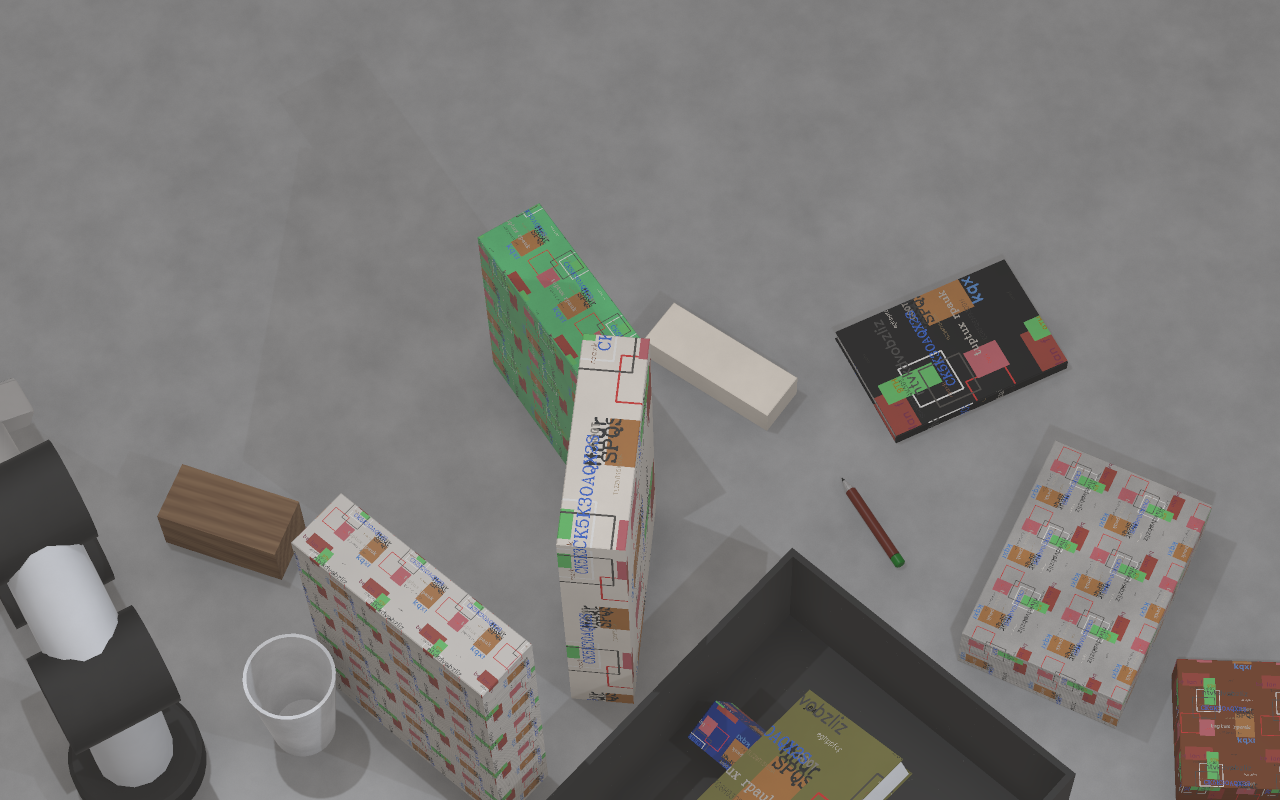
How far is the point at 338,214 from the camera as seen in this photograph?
2.917 meters

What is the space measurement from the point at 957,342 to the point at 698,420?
24.4 cm

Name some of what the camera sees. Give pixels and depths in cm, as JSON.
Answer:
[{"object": "block", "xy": [721, 366], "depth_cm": 279.9}, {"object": "box", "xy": [607, 517], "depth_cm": 242.6}]

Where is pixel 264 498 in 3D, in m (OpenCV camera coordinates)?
(-0.324, 0.085, 2.722)

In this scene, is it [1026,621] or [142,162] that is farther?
[142,162]

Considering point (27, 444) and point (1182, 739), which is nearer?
point (1182, 739)

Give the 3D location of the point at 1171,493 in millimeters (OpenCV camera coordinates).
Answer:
(455, 80, 2699)

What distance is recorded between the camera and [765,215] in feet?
9.538

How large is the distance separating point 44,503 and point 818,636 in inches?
26.75

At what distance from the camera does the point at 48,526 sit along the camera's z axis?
2.437 metres

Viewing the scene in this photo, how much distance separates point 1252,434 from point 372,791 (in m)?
0.836

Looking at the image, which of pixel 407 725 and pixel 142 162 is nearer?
pixel 407 725

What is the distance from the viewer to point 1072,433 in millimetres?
2794

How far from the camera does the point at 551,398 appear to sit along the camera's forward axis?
270.7 centimetres

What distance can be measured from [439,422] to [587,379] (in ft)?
1.174

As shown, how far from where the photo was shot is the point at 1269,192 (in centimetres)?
290.8

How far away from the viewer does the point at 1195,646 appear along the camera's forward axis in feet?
8.840

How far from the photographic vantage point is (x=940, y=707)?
260.9 cm
